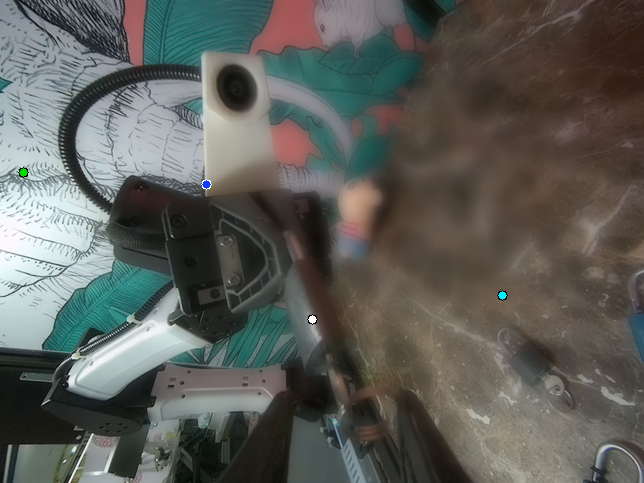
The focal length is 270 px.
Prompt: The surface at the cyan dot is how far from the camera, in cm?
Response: 31.6cm from the camera.

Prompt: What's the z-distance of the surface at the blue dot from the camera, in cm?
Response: Looks like 17.8cm.

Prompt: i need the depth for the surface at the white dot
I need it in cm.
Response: The depth is 8.3cm.

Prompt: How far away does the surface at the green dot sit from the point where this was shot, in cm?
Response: Somewhere near 54.1cm.

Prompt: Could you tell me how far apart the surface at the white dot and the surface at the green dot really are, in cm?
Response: It comes to 72.1cm.

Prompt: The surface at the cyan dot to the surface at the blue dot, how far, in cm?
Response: Just about 34.0cm.

